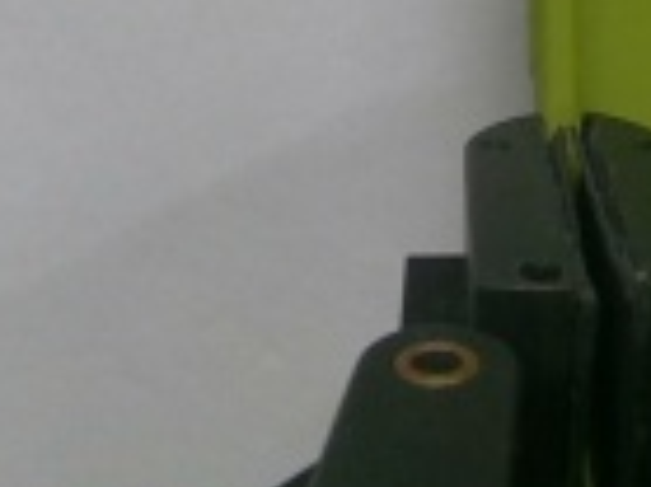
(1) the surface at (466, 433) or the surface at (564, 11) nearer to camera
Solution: The surface at (466, 433)
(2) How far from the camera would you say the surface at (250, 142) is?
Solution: Approximately 14.0 centimetres
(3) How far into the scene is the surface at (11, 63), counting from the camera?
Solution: Approximately 14.6 centimetres
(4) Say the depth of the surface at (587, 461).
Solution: Approximately 8.1 centimetres
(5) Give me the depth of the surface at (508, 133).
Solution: Approximately 9.5 centimetres
